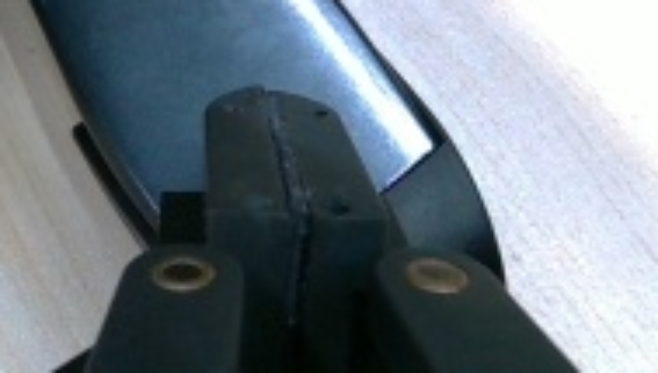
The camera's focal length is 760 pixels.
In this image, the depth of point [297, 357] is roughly 8.0 centimeters.
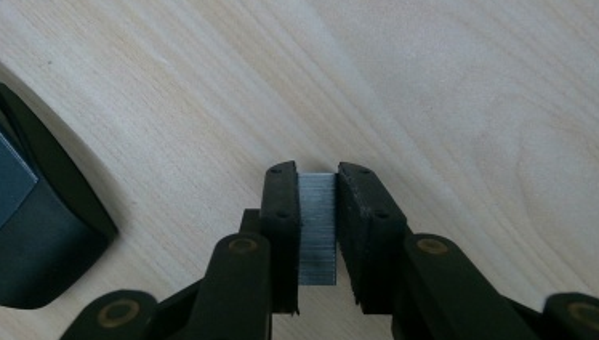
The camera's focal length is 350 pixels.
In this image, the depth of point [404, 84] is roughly 11.3 centimeters.
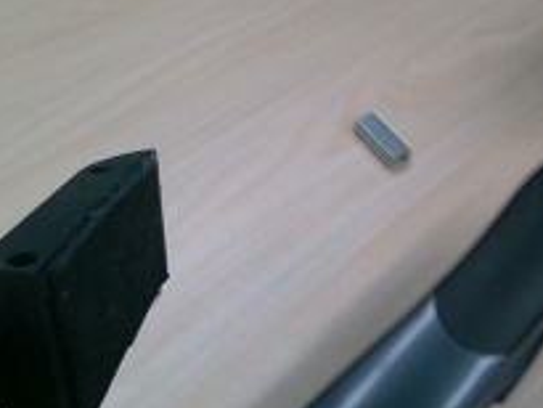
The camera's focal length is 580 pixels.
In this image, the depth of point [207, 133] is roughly 32.1 centimeters.
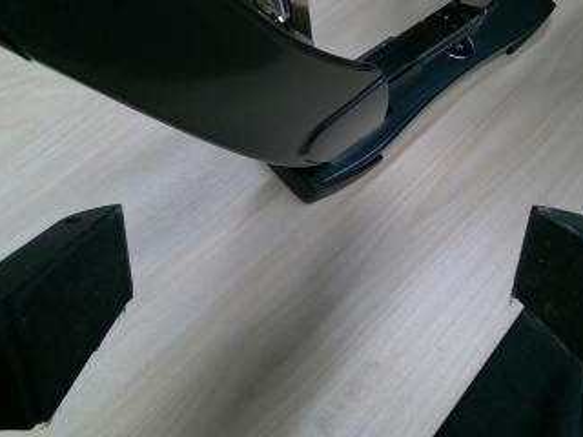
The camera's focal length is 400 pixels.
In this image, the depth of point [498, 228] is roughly 20.9 centimeters.
